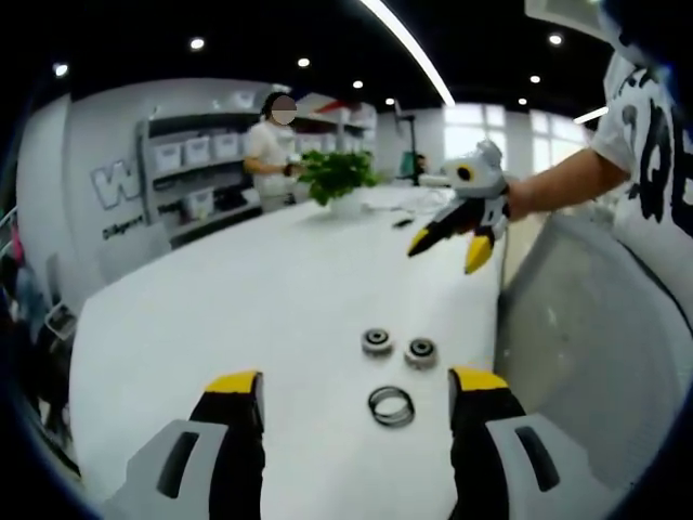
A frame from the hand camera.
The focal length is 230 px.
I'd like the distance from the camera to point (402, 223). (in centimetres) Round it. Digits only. 80
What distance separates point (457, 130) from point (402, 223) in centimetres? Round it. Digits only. 458
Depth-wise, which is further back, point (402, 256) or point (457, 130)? point (457, 130)
